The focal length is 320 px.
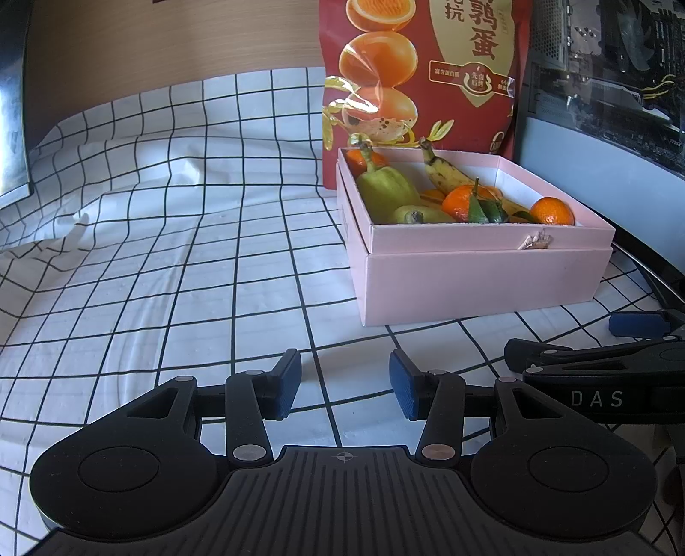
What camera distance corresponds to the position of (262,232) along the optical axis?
306 millimetres

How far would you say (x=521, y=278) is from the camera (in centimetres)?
19.3

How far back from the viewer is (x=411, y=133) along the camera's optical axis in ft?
1.079

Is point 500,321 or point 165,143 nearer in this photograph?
point 500,321

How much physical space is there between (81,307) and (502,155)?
1.659 ft

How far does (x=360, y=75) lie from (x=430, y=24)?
0.345ft

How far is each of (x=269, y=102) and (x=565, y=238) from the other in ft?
1.244

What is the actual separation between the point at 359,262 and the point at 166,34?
410mm

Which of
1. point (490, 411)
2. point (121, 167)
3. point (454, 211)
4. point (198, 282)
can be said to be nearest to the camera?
point (490, 411)

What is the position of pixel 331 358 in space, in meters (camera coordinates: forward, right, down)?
(0.181, -0.007, 0.044)

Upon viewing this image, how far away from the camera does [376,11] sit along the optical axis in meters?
0.257

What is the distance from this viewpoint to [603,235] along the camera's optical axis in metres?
0.180

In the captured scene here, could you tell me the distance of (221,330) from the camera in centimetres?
19.7

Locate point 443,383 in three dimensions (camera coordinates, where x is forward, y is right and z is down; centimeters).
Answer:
(9.1, 3.1, 3.1)

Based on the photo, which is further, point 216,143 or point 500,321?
point 216,143

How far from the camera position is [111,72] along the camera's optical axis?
0.923 ft

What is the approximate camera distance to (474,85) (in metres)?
0.297

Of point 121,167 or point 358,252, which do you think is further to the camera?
point 121,167

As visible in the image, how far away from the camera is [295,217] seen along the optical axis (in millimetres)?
334

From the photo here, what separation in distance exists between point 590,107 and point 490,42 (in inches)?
6.91

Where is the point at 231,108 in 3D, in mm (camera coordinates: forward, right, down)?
(365, -149, -231)

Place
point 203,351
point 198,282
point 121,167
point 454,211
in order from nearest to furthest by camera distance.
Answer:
point 203,351
point 454,211
point 198,282
point 121,167

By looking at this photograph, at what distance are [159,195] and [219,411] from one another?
322 mm
